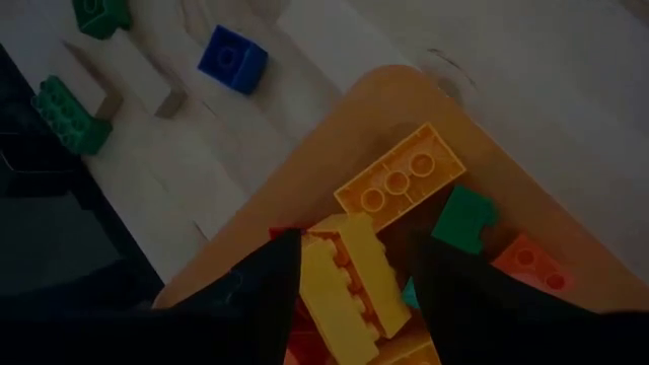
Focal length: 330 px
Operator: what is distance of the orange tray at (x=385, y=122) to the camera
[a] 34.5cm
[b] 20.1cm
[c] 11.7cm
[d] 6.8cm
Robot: b
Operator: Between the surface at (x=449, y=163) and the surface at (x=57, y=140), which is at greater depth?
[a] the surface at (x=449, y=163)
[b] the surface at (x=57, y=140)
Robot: b
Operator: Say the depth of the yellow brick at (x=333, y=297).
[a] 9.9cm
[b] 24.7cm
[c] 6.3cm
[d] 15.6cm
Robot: d
